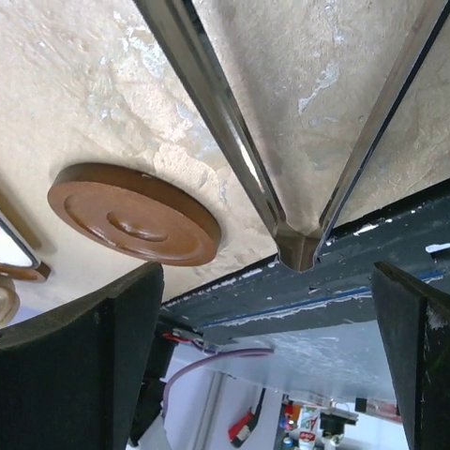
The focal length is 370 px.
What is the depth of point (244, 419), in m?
1.111
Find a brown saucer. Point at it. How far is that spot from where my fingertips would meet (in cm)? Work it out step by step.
Where the fingertips would meet: at (266, 269), depth ≈ 15.0 cm
Brown saucer: at (130, 211), depth ≈ 22.4 cm
Forward = object depth − fingertip depth = 22.4 − 15.0 = 7.4 cm
Right of the fingertips ≈ -8.4 cm
Down from the fingertips ≈ -2.7 cm
Distance = √(forward² + right² + down²) = √(7.4² + (-8.4)² + (-2.7)²) = 11.5 cm
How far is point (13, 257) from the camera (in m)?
0.349
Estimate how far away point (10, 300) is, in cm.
41.3
